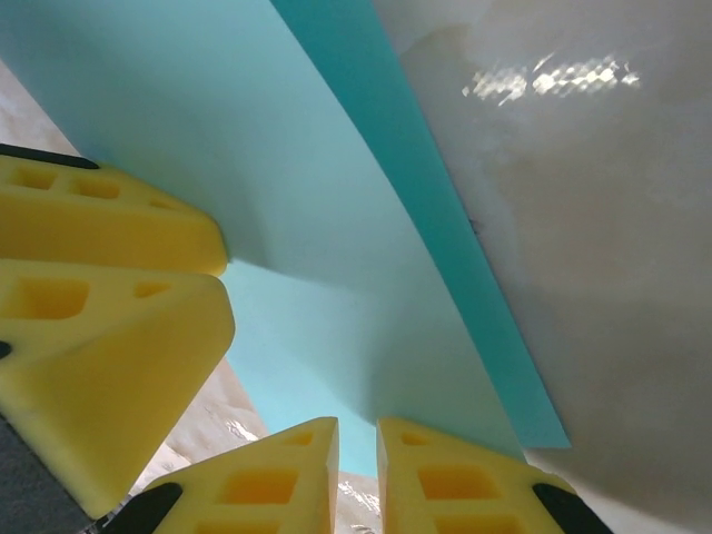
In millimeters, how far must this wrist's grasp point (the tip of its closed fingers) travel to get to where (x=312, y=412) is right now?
31

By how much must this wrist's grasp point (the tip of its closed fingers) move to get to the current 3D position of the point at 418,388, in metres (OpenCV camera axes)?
(0.012, -0.011, -0.001)

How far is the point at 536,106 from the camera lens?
0.066m

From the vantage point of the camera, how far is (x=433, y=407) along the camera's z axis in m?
0.090

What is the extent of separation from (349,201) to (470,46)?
3.3 cm

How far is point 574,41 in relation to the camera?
0.060 metres

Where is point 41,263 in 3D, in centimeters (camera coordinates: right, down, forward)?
(-5.0, -0.1, 6.9)

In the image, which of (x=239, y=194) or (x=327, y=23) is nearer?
(x=327, y=23)

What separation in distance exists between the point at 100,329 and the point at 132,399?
0.013m

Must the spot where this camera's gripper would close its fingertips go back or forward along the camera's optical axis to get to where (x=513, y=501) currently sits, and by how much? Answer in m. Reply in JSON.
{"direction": "back", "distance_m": 0.035}

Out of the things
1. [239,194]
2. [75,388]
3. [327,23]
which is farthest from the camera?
[239,194]

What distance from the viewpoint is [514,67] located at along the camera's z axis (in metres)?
0.066

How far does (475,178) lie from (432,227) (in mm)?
12

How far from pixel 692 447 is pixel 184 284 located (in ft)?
0.298

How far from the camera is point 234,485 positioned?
69 mm

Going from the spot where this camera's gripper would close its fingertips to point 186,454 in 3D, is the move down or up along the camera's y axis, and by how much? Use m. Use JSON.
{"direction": "down", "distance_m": 0.051}

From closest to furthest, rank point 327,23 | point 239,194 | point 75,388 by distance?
point 75,388 → point 327,23 → point 239,194

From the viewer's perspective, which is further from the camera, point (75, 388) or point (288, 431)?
point (288, 431)

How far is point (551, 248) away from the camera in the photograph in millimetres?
73

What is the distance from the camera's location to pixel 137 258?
3.52 inches

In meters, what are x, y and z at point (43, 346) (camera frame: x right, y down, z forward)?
(-0.039, 0.009, 0.054)

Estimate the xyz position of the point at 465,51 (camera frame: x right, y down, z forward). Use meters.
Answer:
(0.017, -0.035, 0.069)

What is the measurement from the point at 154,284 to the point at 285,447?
0.036 meters

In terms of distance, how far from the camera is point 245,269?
0.107 m

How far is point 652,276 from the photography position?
0.215 feet

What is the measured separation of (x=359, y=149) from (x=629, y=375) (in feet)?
0.199
